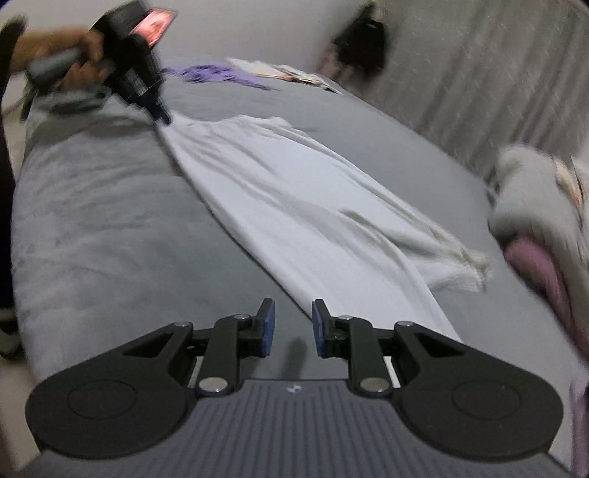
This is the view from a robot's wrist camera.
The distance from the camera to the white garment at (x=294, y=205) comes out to 30.5 centimeters.
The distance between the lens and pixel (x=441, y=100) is 199.0 centimeters.
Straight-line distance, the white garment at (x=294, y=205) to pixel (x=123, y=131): 26.7 centimeters.
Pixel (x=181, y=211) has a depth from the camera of 23.8 centimeters.
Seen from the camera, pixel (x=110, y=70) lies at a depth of 25.5 centimeters.
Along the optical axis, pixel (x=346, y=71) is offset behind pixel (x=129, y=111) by 197.4 centimeters.
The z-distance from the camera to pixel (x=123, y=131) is 31.0 centimeters.
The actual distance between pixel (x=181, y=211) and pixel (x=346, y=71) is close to 274.5 centimeters.
